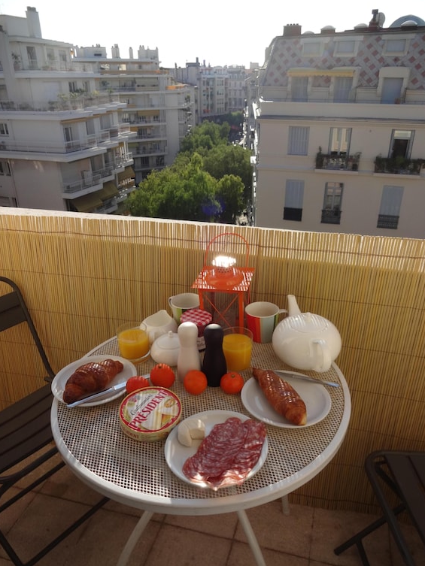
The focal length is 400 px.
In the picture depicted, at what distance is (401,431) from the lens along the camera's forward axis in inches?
56.6

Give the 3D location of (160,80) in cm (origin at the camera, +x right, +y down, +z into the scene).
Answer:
(-329, -1284, 2551)

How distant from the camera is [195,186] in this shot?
15213 millimetres

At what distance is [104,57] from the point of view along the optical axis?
93.5 ft

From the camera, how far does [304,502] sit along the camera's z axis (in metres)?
1.57

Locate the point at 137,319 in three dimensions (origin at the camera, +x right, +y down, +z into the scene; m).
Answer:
(-0.30, 0.14, 1.59)

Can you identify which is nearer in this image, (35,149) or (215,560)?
(215,560)

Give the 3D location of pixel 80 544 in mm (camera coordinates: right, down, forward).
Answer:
(-459, 909, 1372)

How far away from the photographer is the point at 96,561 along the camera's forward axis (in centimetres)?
132

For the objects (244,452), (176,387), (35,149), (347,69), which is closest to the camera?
(244,452)

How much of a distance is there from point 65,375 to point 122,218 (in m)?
0.64

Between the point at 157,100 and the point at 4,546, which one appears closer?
the point at 4,546

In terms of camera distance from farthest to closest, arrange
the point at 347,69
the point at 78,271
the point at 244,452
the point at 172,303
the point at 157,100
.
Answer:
1. the point at 157,100
2. the point at 347,69
3. the point at 78,271
4. the point at 172,303
5. the point at 244,452

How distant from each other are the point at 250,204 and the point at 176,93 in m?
10.8

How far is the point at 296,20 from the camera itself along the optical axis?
1078 centimetres

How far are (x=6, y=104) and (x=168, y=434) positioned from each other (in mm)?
17991

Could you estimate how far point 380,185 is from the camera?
1017 centimetres

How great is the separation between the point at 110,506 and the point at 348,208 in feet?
34.3

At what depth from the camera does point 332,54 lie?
10.2 m

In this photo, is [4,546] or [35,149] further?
[35,149]

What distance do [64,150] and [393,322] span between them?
15729 mm

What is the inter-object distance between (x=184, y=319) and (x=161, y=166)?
92.0ft

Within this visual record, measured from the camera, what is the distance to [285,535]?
1415 millimetres
